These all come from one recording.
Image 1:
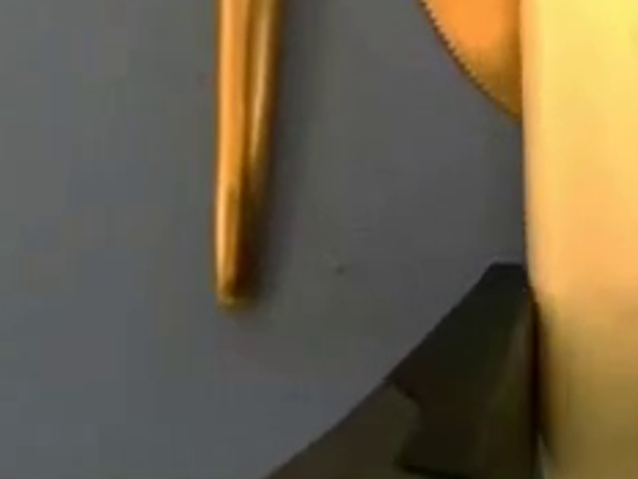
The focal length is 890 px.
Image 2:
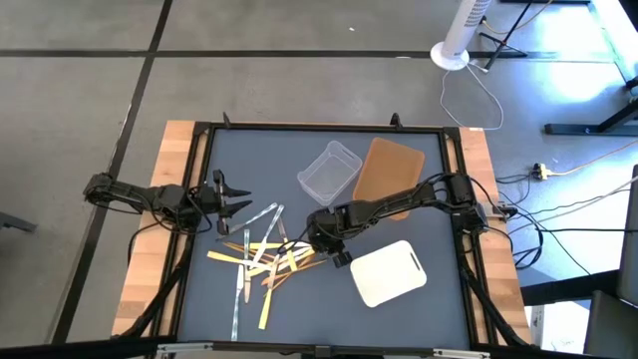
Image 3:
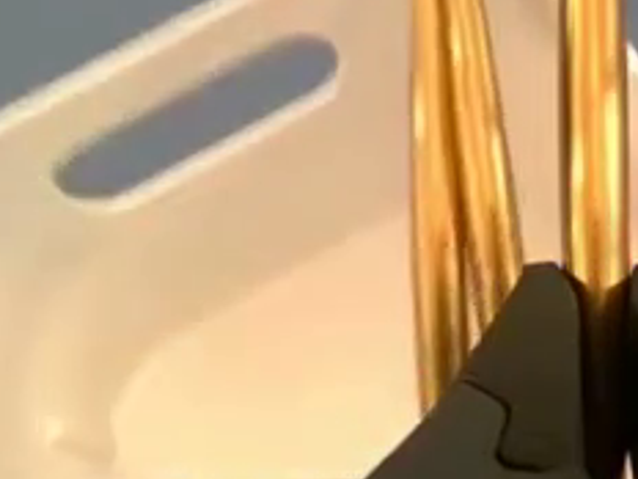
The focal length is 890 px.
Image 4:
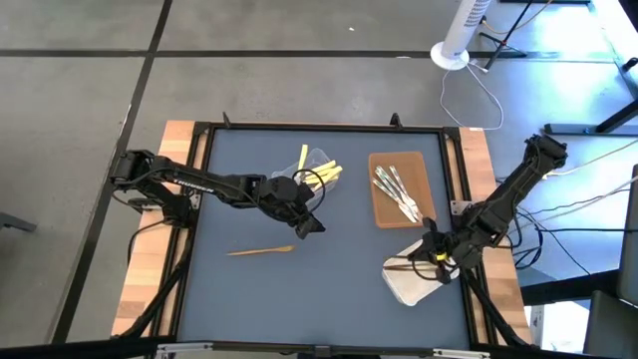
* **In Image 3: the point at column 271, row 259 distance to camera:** 225 millimeters
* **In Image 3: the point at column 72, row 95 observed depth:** 166 millimeters
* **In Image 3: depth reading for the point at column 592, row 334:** 86 millimeters
